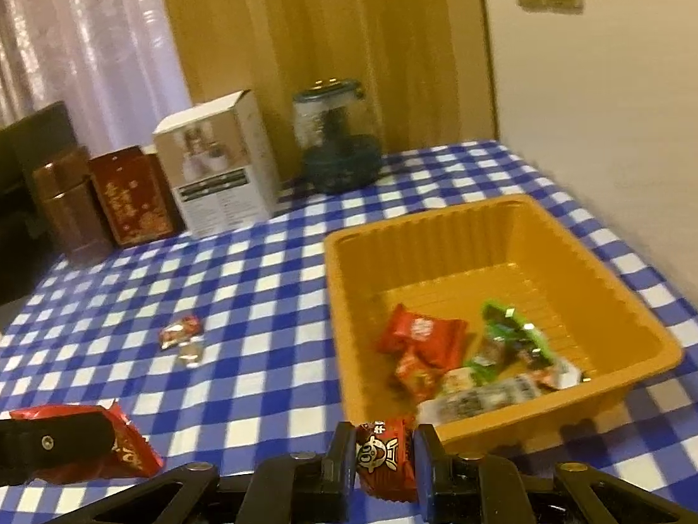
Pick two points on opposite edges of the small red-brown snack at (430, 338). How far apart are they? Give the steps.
Actual size ≈ 6.5 cm
Endpoints: (387, 324), (463, 349)
Size in pixels = √((463 - 387)² + (349 - 324)²) = 80 px
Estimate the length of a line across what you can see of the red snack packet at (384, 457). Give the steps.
Actual size ≈ 2.3 cm
Endpoints: (382, 421), (387, 499)
Size in pixels = √((387 - 382)² + (499 - 421)²) = 78 px
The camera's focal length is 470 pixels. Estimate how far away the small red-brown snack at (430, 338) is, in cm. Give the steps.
Depth = focal length · actual size / size in pixels = 470 · 6.5 / 80 = 38.2 cm
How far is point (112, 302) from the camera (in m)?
0.58
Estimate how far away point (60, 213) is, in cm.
63.0
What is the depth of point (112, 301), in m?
0.58
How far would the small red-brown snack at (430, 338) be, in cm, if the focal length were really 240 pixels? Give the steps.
Depth = focal length · actual size / size in pixels = 240 · 6.5 / 80 = 19.5 cm
